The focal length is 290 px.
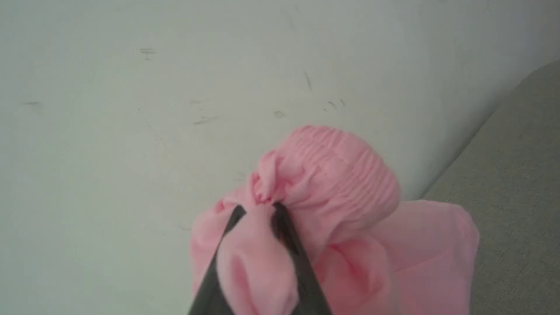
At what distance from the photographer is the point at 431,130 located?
52.3cm

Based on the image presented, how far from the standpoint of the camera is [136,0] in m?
0.277

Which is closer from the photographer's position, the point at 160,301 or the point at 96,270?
the point at 96,270

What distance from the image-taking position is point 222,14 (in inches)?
12.32

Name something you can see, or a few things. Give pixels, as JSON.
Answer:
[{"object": "gathered waistband", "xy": [335, 165]}, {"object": "garment", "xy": [394, 283]}]

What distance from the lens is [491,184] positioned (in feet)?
1.521

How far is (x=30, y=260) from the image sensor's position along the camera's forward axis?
31.0cm

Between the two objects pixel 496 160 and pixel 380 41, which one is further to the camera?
pixel 496 160

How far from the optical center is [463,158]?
1.887 ft

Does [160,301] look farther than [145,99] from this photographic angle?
Yes

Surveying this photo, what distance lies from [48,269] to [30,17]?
10.92 inches

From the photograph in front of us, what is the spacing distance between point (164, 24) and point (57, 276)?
1.063 feet

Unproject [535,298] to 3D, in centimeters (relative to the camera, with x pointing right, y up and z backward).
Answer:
(28.3, -15.6, -30.9)

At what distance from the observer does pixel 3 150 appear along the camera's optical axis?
10.56 inches

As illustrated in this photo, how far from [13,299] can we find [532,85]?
36.97 inches

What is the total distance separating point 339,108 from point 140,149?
26.8cm

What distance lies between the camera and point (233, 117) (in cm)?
35.7

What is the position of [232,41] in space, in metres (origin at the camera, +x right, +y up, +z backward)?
(-0.054, 0.130, -0.326)
